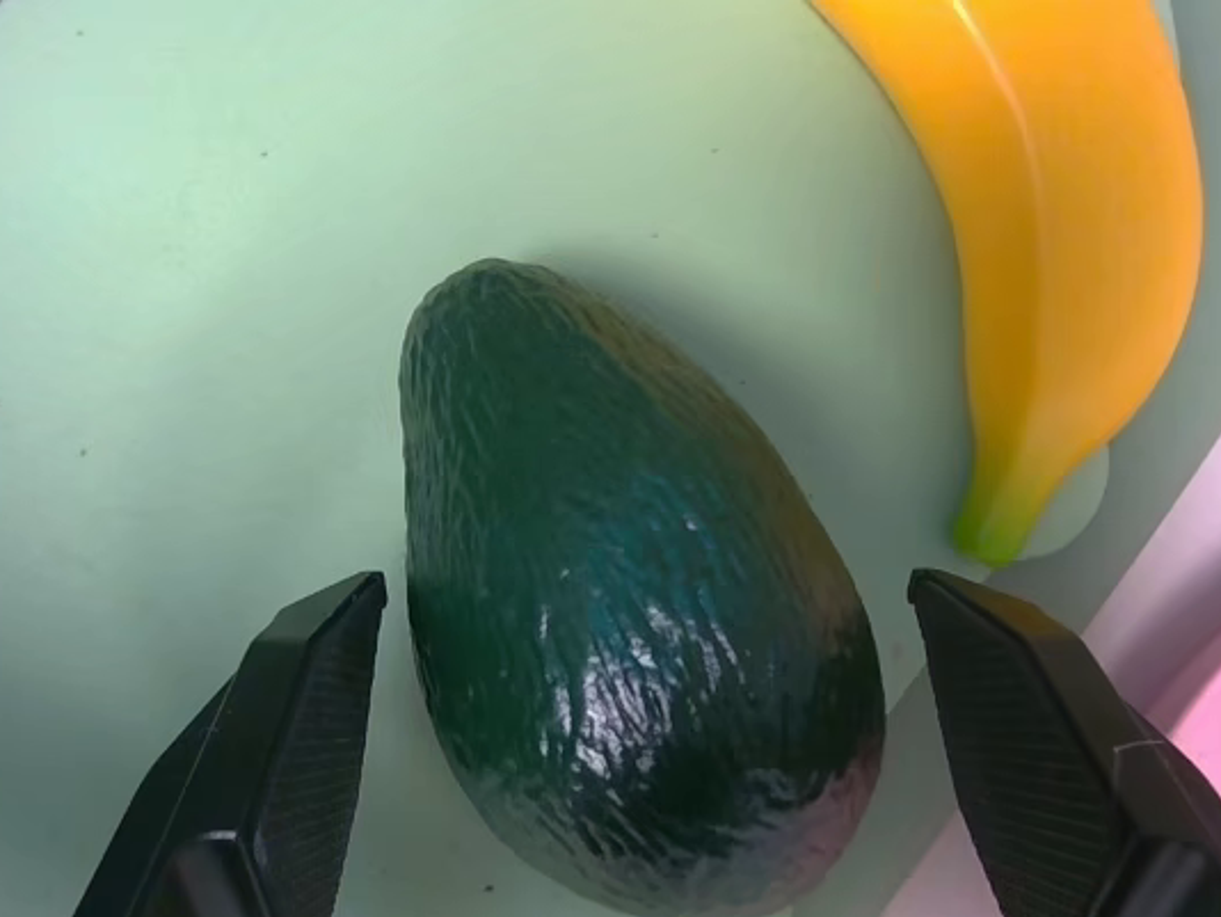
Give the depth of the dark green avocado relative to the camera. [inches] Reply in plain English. Approximately 3.9 inches.
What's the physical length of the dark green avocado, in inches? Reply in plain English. 3.8 inches.
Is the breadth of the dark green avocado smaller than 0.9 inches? no
